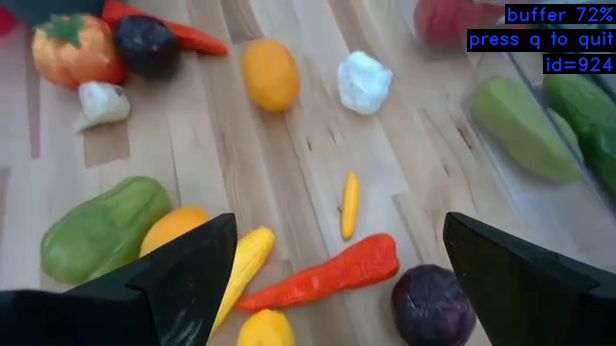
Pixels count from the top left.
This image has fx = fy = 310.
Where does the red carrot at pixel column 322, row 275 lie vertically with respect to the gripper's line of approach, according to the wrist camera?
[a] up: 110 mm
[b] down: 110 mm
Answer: [b]
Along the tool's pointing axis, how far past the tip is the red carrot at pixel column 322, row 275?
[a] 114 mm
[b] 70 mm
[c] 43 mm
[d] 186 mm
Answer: [a]
